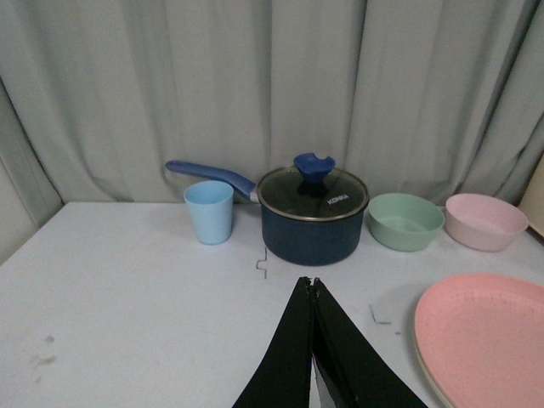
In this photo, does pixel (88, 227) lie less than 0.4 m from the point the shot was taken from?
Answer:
Nope
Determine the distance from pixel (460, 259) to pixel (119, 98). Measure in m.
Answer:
0.572 m
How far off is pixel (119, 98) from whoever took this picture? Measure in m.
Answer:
0.507 m
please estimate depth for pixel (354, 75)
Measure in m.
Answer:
0.492 m
